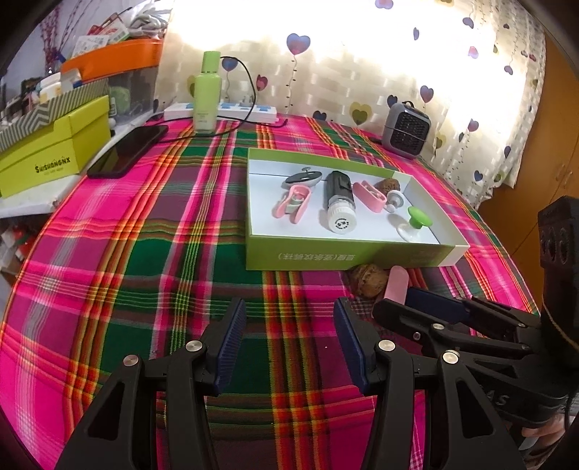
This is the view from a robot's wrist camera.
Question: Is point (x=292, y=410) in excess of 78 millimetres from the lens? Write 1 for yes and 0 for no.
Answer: 1

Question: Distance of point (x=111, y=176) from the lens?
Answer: 207 millimetres

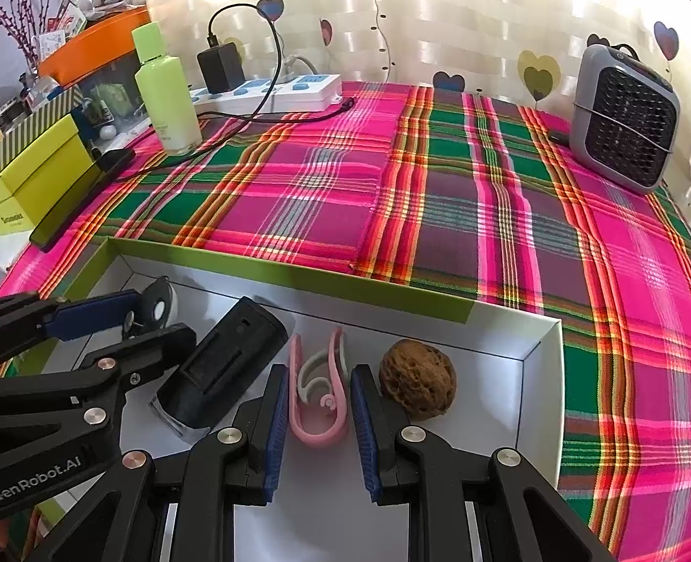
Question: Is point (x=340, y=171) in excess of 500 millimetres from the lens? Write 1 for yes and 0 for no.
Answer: 0

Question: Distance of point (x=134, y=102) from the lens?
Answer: 394 millimetres

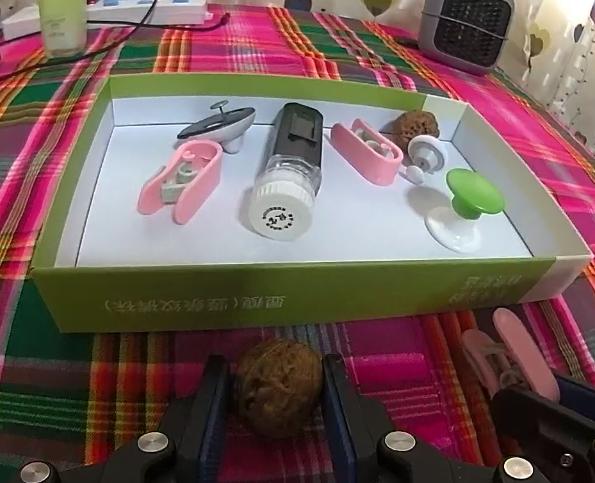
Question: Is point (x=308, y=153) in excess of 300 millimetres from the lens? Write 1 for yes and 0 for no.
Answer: 0

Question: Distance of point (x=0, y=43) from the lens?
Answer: 322 millimetres

